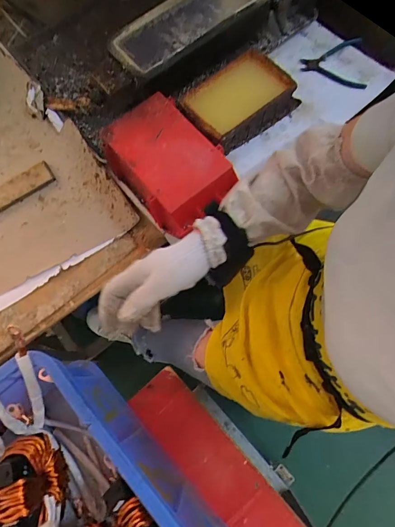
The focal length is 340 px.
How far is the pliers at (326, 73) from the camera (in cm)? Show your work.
Edge pixels: (299, 60), (366, 87)
Actual size across the view ≈ 15.2 cm
Apparent size = √((366 - 299)² + (87 - 60)²) = 72 px
Depth = focal length × actual size / apparent size = 340 × 15.2 / 72 = 71.8 cm
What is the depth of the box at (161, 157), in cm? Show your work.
Edge pixels: (117, 118), (200, 217)
Actual size across the view ≈ 23.6 cm
Apparent size = √((200 - 117)² + (217 - 118)²) = 129 px
Depth = focal length × actual size / apparent size = 340 × 23.6 / 129 = 62.2 cm
